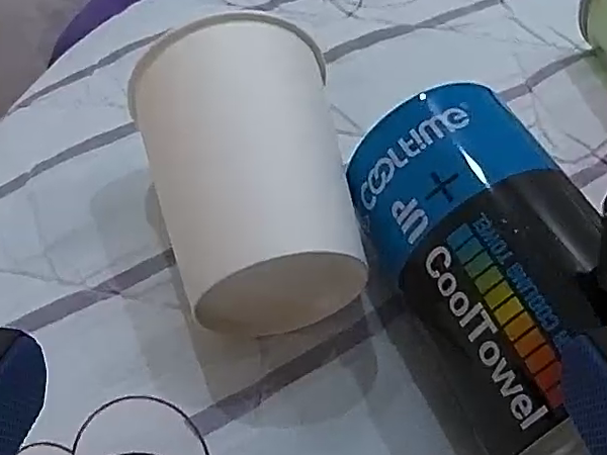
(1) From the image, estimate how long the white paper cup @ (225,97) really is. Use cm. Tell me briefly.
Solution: At full length, the white paper cup @ (225,97) measures close to 10.3 centimeters.
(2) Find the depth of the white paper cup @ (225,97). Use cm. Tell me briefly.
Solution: The camera is separated from the white paper cup @ (225,97) by 18.7 centimeters.
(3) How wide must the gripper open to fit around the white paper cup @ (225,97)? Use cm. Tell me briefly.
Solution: Measured across, the white paper cup @ (225,97) comes to 5.7 centimeters.
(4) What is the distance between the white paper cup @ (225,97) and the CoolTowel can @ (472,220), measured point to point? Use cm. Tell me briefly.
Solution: The straight-line distance between the white paper cup @ (225,97) and the CoolTowel can @ (472,220) is 8.1 centimeters.
